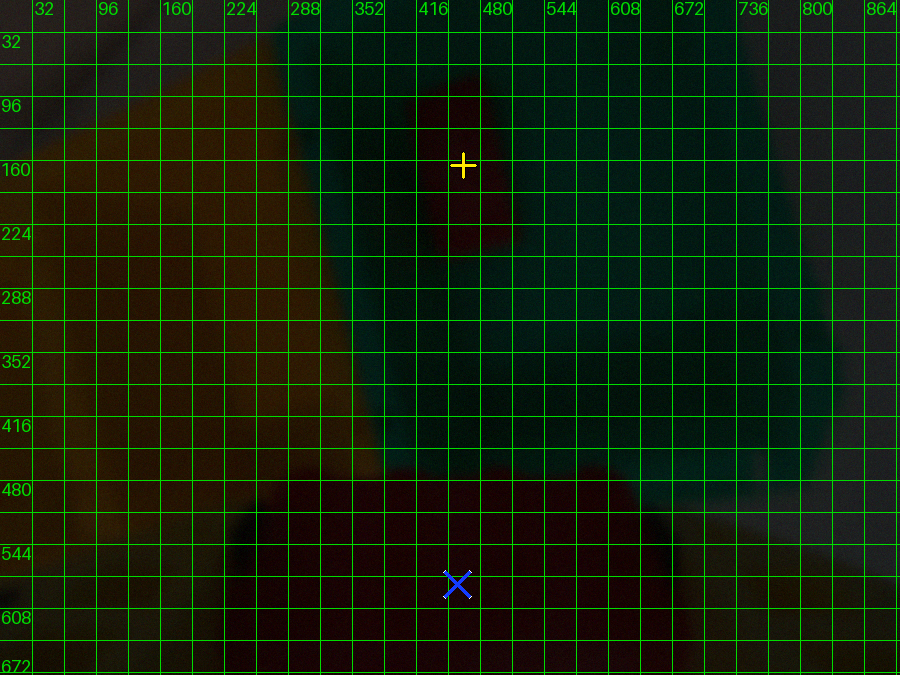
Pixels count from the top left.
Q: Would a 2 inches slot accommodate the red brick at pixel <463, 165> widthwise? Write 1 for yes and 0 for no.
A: 1
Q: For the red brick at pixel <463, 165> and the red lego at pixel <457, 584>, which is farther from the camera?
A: The red brick.
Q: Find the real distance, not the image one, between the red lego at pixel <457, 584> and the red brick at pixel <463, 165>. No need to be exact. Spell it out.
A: Seven inches.
